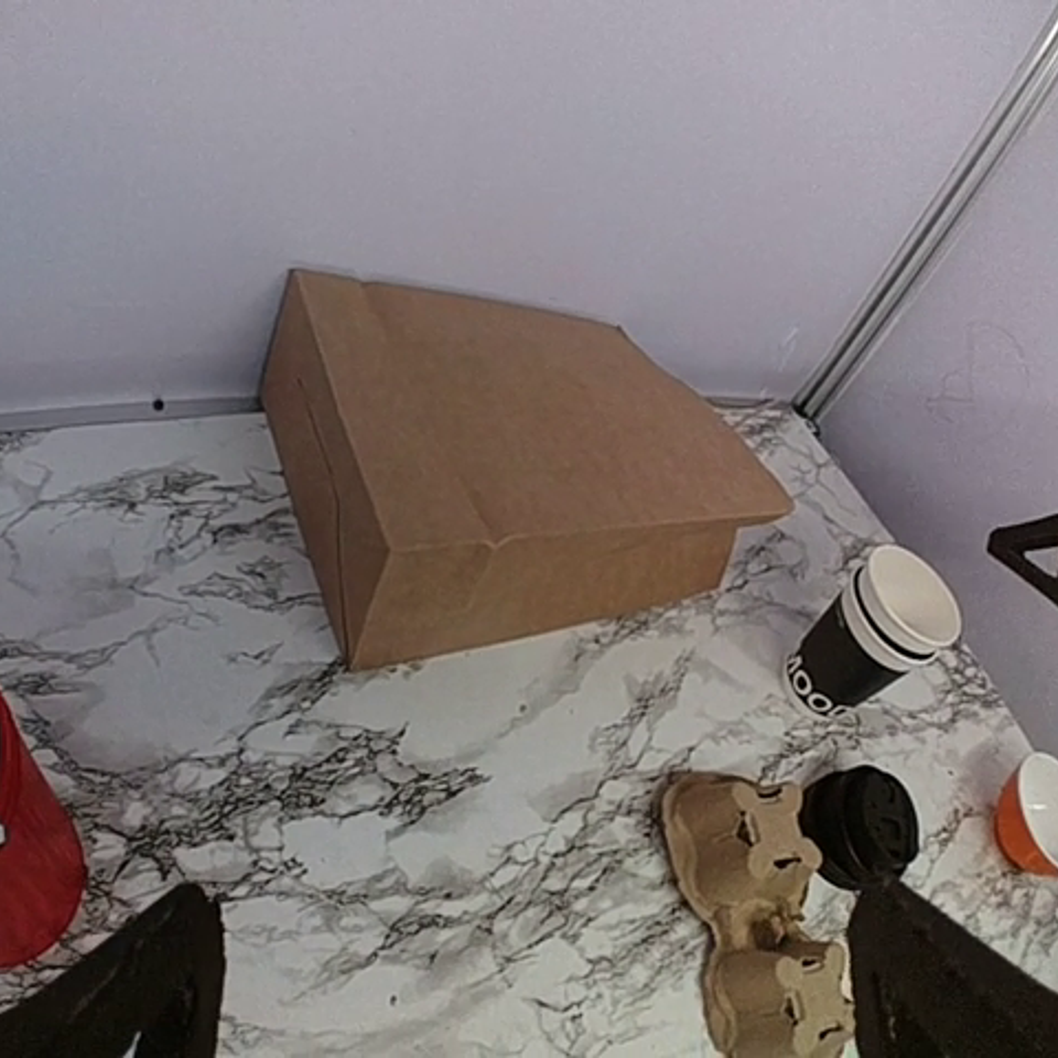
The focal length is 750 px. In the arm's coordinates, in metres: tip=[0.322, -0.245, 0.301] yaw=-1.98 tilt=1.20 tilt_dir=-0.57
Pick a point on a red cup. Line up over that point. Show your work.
Red cup: pixel (12, 898)
Where the gripper would land: (320, 1038)
Gap right in the image ≈ -0.135 m
Gap up in the image ≈ 0.023 m
Image right, in the arm's axes = (cos(yaw), sin(yaw)) = (cos(-1.98), sin(-1.98)) = (-0.398, -0.917)
Image up, in the arm's axes = (-sin(yaw), cos(yaw)) = (0.917, -0.398)
Move = gap right × image right + gap up × image up = -0.135 × (-0.398, -0.917) + 0.023 × (0.917, -0.398) = (0.075, 0.115) m
Target = tip + move = (0.322, -0.245) + (0.075, 0.115) = (0.397, -0.130) m
Distance to move = √(0.075² + 0.115²) = 0.137 m
Lined up to begin with (within 0.02 m)? 0.137 ≥ 0.02, so no
